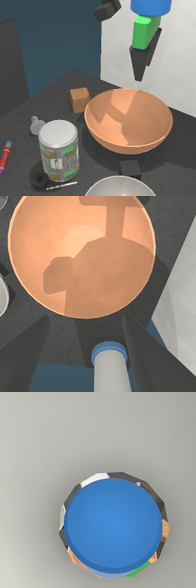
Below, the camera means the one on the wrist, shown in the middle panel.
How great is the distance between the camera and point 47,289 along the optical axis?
10.49 inches

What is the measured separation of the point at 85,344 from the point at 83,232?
0.856ft

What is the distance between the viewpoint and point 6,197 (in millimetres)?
233

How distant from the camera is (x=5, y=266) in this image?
291mm

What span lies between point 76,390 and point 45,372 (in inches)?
17.38

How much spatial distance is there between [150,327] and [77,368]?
847 millimetres

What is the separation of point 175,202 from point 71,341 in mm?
350

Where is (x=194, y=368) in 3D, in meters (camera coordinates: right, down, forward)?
(0.269, 0.210, 0.429)

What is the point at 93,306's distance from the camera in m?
0.276

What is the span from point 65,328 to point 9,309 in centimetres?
12.5

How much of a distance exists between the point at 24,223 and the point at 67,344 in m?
0.281

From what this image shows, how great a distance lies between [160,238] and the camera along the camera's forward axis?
0.888 feet

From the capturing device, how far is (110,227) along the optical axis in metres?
0.254

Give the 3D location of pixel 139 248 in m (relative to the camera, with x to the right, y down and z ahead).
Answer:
(0.064, -0.071, 0.240)

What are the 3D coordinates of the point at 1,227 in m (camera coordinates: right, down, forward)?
(-0.159, -0.110, 0.259)

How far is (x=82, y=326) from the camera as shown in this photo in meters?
0.358

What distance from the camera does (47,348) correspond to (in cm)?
38.8

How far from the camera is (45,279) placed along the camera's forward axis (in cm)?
26.7
